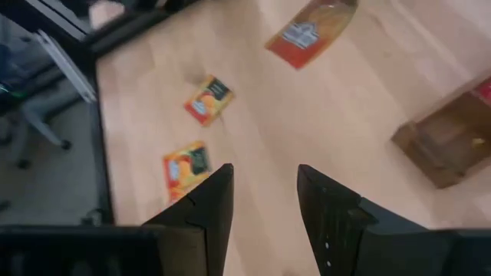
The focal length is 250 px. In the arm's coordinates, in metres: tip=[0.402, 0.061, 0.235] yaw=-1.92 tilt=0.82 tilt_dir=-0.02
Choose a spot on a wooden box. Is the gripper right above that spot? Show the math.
Wooden box: pixel (461, 144)
Going straight down, the gripper lands at: (315, 220)
Error right in the image ~ 0.176 m
Error up in the image ~ 0.080 m
Image right, in the arm's axes = (cos(yaw), sin(yaw)) = (cos(-1.92), sin(-1.92)) = (-0.342, -0.940)
Image up, in the arm's axes = (-sin(yaw), cos(yaw)) = (0.940, -0.342)
Move = error right * image right + error up * image up = 0.176 * (-0.342, -0.940) + 0.080 * (0.940, -0.342) = (0.015, -0.193) m
Target = tip + move = (0.402, 0.061) + (0.015, -0.193) = (0.417, -0.132) m
Length of the move = sqrt(0.015**2 + (-0.193)**2) = 0.194 m
Lined up (within 0.02 m)? 0.194 >= 0.02, so no
